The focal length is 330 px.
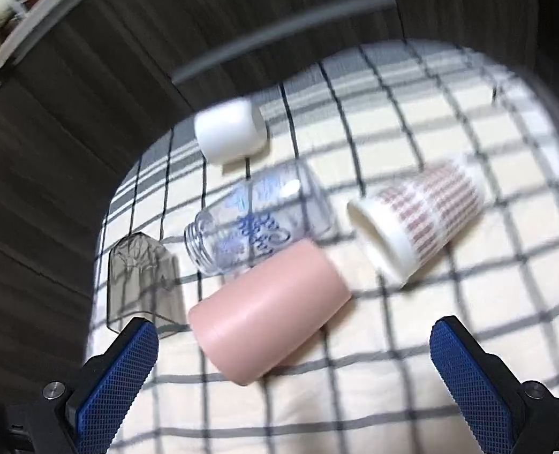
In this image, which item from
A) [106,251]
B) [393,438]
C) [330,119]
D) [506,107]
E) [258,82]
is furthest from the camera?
[258,82]

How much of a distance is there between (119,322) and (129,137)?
2.627ft

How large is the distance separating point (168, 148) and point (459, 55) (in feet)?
1.432

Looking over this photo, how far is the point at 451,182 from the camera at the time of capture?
210 mm

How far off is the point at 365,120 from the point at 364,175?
7.8 cm

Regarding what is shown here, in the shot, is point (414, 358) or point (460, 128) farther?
point (460, 128)

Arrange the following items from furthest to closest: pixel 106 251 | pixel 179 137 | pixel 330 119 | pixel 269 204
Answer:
pixel 179 137 > pixel 106 251 > pixel 330 119 > pixel 269 204

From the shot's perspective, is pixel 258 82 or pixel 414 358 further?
pixel 258 82

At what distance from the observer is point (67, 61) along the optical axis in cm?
64.9

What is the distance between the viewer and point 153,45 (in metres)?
0.673

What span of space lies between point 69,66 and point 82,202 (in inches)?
15.82

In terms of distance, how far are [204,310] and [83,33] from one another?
77.7 centimetres

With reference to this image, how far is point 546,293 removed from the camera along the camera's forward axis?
186 mm

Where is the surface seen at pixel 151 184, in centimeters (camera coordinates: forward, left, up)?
(44.7, 18.4, 6.1)

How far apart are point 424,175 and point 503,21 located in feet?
2.609

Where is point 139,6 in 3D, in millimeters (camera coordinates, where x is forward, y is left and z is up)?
(576, 323, 496)

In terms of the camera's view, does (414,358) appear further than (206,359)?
No

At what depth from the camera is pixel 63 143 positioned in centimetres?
82.2

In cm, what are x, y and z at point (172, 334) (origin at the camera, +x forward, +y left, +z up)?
(30.7, 10.8, -10.8)

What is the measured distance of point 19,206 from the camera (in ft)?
2.100

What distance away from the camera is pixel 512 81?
0.286 m

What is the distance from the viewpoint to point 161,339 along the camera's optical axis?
30.9 cm

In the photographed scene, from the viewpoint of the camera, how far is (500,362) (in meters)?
0.073
